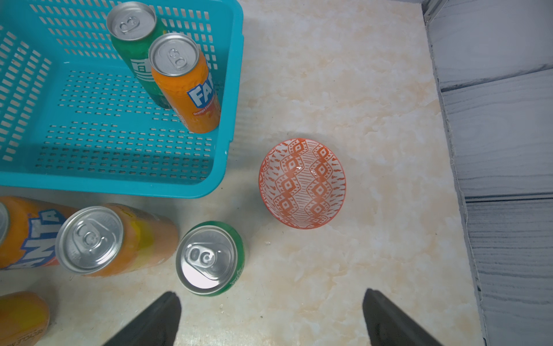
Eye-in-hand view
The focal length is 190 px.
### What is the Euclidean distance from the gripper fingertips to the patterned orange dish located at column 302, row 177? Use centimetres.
22 centimetres in a straight line.

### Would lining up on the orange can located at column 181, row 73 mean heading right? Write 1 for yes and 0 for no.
0

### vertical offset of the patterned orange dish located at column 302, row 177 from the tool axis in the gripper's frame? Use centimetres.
Move 4 centimetres down.

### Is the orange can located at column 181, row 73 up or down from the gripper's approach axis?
Shift up.

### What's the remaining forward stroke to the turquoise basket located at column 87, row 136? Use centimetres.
Around 24 centimetres forward.

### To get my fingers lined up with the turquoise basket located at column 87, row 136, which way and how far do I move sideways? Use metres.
Something like 0.29 metres left.

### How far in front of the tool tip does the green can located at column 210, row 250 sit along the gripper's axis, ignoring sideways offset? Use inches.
3 inches or so.

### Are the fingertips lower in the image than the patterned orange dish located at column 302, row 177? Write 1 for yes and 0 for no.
1.

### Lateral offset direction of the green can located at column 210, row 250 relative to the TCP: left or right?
The answer is left.

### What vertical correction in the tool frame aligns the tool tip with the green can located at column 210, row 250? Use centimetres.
You'd move 4 centimetres down.

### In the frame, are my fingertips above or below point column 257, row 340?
The fingertips appear above point column 257, row 340 in the frame.

